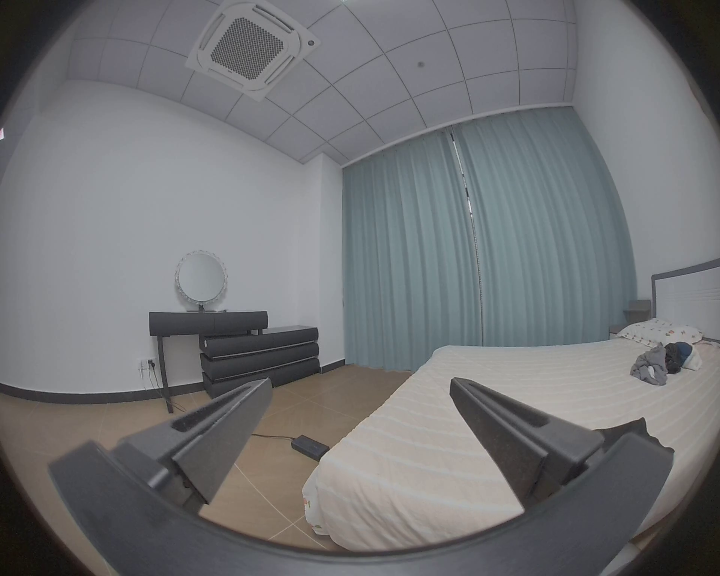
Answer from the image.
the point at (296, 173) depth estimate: 2.49 m
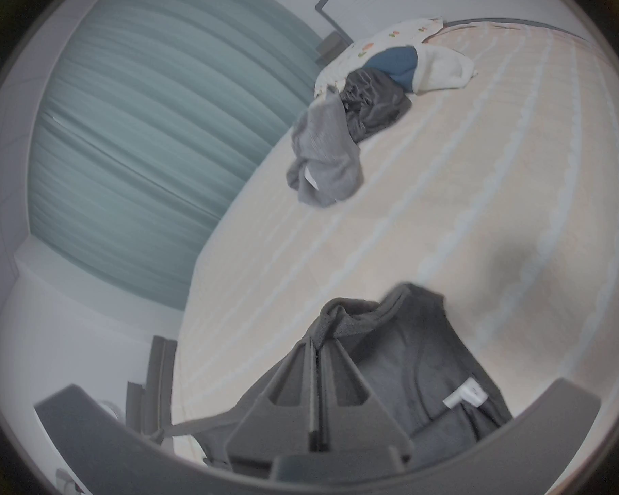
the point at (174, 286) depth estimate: 1.77 m
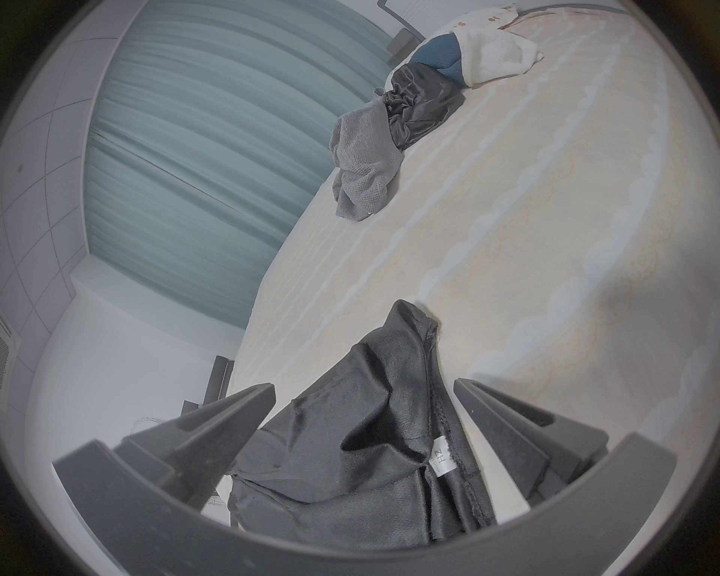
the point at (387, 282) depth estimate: 0.19 m
